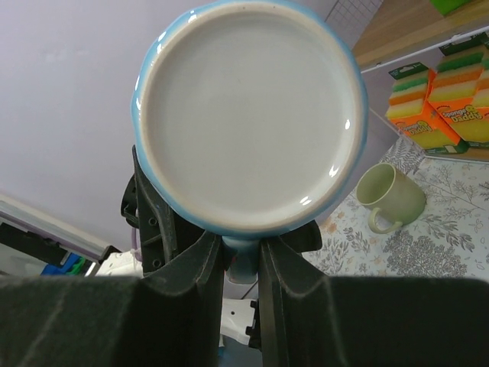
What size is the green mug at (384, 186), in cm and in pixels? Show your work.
Physical size ≈ 11.5 cm
Edges: (374, 166), (403, 224)
Apparent size = √((403 − 374)² + (224 − 166)²) = 65 px
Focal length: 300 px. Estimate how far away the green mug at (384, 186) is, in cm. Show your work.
Distance from the camera = focal length × physical size ÷ apparent size = 300 × 11.5 ÷ 65 = 53.1 cm
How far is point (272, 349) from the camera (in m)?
0.066
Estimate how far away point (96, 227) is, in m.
0.783
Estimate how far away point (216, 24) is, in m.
0.086
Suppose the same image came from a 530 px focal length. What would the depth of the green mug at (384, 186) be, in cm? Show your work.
Distance from the camera = focal length × physical size ÷ apparent size = 530 × 11.5 ÷ 65 = 93.8 cm
